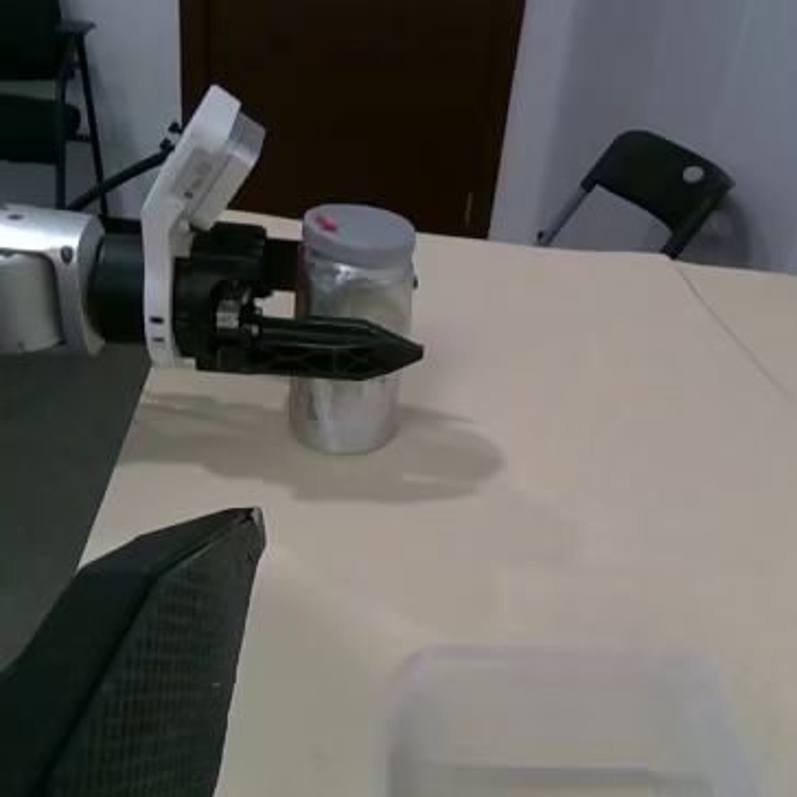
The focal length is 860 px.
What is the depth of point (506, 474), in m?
0.418
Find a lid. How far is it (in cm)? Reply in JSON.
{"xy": [360, 235], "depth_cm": 36.5}
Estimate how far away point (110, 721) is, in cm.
6.2
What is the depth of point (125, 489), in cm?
35.8
